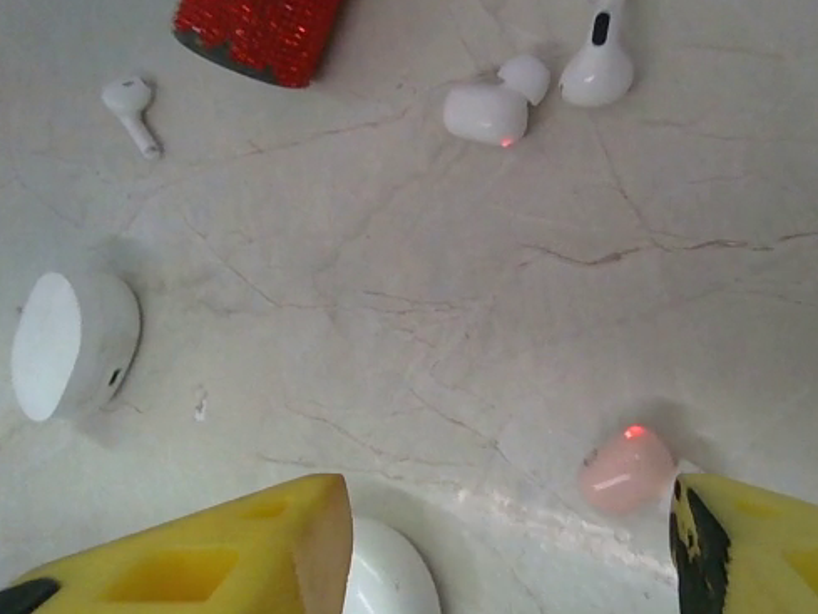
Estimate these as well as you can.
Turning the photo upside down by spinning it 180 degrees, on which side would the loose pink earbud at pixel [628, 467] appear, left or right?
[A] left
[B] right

A

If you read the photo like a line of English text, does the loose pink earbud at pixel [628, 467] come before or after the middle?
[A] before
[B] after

B

